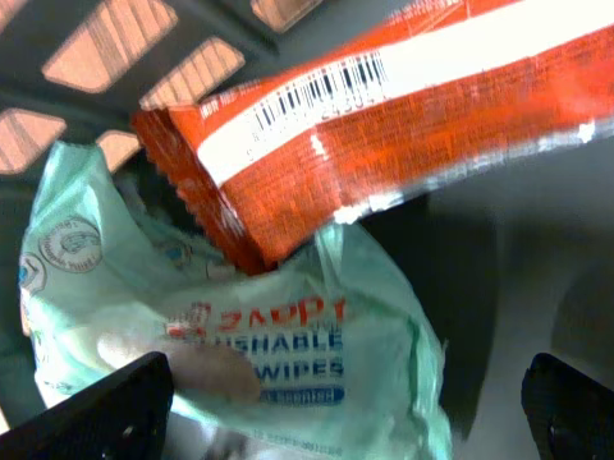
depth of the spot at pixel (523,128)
0.077 metres
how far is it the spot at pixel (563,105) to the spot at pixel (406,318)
0.054 metres
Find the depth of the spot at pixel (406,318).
0.092 metres
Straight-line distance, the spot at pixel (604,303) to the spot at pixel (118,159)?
0.129 metres
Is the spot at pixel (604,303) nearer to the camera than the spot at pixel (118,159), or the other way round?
The spot at pixel (604,303)
